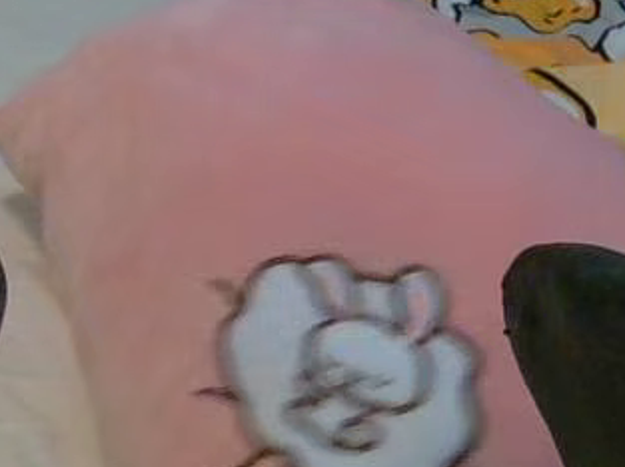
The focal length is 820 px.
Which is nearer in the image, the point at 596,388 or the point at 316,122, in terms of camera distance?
the point at 596,388

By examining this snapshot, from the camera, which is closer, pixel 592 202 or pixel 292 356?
pixel 292 356

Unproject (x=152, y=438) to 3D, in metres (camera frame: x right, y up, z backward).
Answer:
(-0.052, -0.066, -0.261)

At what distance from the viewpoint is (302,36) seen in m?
0.396

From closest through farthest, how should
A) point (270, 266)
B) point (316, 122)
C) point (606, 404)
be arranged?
point (606, 404) → point (270, 266) → point (316, 122)

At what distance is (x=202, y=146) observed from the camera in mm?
340

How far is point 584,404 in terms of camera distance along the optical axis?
93 millimetres

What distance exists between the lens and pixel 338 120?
0.337 metres

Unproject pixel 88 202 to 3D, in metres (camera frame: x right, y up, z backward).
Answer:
(-0.101, 0.014, -0.359)

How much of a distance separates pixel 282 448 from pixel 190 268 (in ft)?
0.281

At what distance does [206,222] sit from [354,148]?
6.5cm

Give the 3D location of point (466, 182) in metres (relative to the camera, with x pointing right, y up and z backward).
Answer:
(0.055, 0.019, -0.305)

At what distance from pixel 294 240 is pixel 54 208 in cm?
14.6

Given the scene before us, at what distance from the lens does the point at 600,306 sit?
0.090 metres

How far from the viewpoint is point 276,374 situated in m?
0.252

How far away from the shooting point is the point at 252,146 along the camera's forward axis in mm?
331

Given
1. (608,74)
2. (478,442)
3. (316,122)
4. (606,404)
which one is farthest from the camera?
(608,74)

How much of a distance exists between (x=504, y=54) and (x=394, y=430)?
1.738 ft

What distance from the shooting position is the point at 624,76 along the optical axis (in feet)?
2.086

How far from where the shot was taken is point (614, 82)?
62.9 cm

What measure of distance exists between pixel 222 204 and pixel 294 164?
3.3cm

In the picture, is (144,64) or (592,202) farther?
(144,64)

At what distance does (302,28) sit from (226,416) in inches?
8.68
